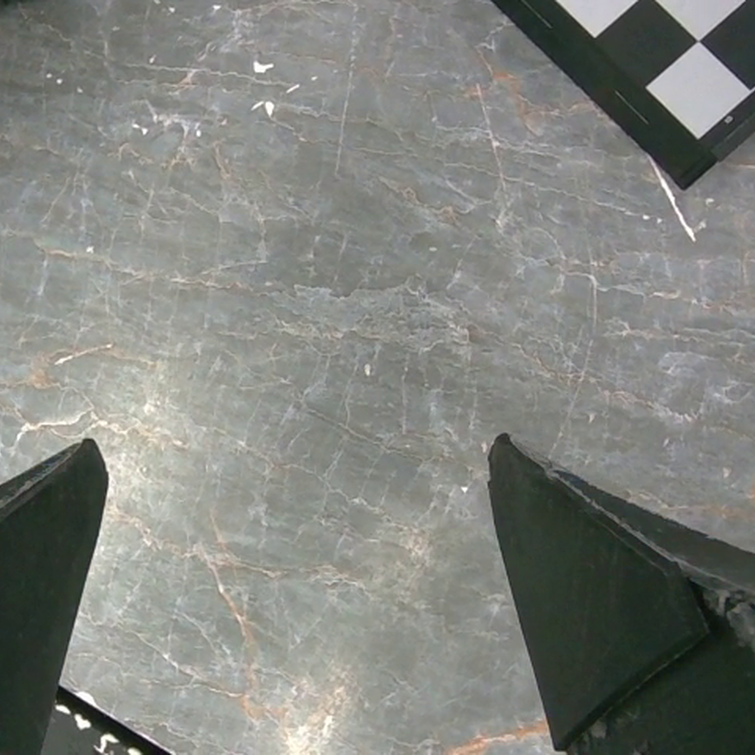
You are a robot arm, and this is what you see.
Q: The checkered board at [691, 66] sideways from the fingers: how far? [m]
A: 0.193 metres to the right to line up with the checkered board at [691, 66].
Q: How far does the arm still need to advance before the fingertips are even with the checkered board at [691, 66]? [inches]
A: 9.7 inches in the pointing direction.
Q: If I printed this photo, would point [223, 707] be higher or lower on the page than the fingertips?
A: In the photo, point [223, 707] appears lower than the fingertips.
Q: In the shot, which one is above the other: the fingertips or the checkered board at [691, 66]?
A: In the shot, the checkered board at [691, 66] is above the fingertips.
